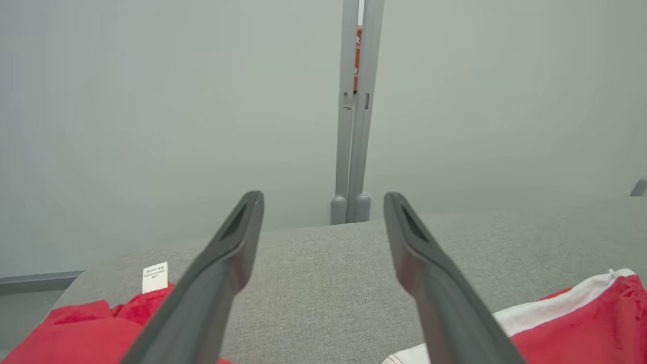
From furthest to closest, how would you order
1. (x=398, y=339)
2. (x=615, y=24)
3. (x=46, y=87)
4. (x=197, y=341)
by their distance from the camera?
(x=615, y=24), (x=46, y=87), (x=398, y=339), (x=197, y=341)

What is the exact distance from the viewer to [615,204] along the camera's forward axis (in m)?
0.559

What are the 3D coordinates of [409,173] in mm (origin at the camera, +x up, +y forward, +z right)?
(22, 787, 221)

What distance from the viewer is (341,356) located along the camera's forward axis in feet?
0.931

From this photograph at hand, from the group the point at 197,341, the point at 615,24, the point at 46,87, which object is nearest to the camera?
the point at 197,341

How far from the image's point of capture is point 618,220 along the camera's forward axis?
0.506 m

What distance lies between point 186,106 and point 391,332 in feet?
1.824

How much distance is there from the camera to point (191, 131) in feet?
2.077

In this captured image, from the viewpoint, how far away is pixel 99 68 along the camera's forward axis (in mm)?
544

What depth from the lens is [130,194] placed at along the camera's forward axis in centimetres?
67.5

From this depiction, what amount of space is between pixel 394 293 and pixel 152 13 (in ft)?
1.985

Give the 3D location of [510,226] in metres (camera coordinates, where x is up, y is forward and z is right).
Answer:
(-0.071, 0.484, 0.298)

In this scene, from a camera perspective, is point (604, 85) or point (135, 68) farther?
point (604, 85)

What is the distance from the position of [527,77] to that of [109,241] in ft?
3.568

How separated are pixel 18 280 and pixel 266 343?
2.813 feet

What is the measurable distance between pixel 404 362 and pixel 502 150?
2.352 feet

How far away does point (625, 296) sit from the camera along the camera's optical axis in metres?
0.306

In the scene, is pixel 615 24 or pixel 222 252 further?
pixel 615 24

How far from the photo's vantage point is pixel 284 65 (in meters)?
0.606

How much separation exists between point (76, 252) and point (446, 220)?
863 millimetres

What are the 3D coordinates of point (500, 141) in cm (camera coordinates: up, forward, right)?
(10.5, 78.8, 45.6)

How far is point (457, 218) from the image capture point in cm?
50.7
